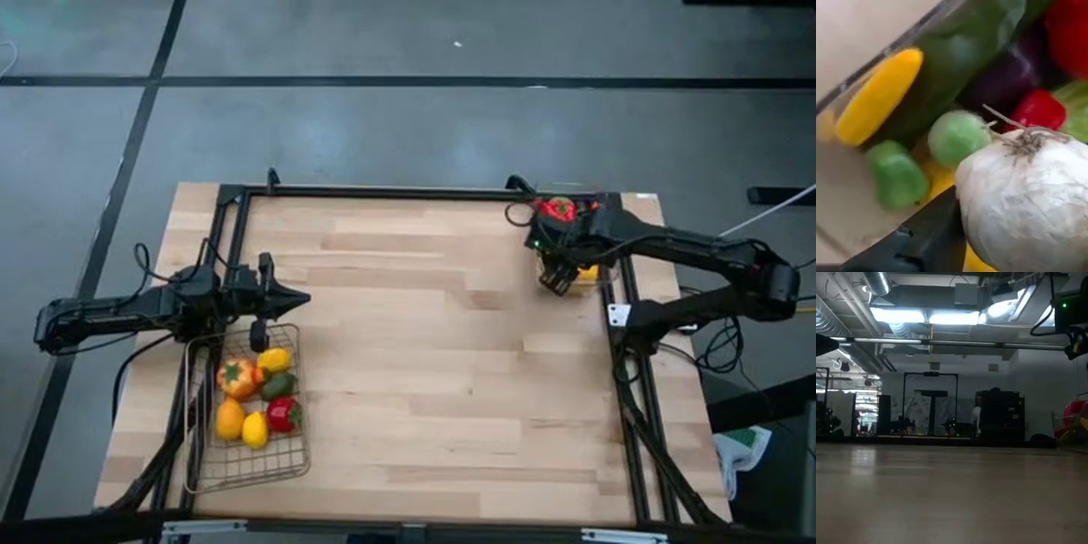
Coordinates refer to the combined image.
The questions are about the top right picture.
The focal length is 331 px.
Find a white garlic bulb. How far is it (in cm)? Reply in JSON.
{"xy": [1035, 204], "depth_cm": 7.8}
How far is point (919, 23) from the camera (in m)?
0.21
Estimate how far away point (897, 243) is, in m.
0.07
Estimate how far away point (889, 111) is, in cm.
14.8
